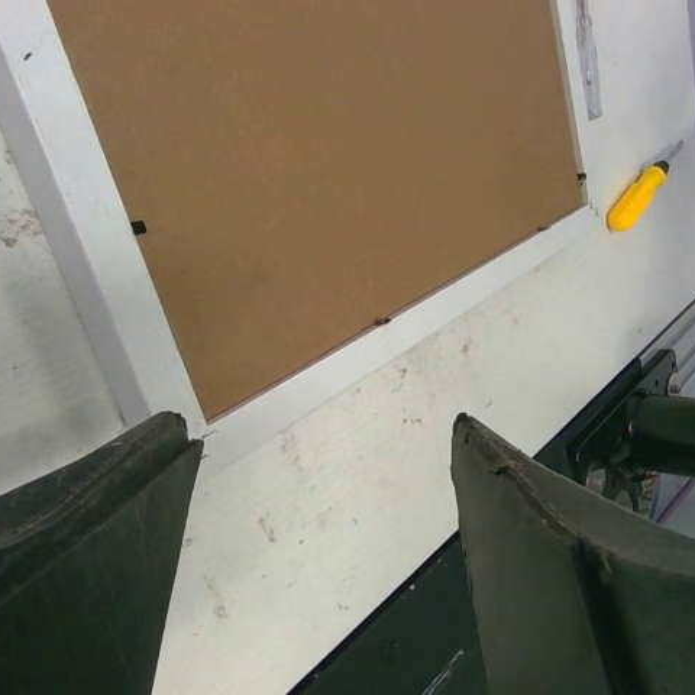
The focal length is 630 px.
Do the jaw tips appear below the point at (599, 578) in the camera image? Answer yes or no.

No.

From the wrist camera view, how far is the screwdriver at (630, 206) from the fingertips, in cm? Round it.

43cm.

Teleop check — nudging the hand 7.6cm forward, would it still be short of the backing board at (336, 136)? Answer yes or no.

Yes.

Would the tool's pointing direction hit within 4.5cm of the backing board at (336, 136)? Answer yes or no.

Yes.

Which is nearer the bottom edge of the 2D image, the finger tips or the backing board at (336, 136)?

The finger tips.

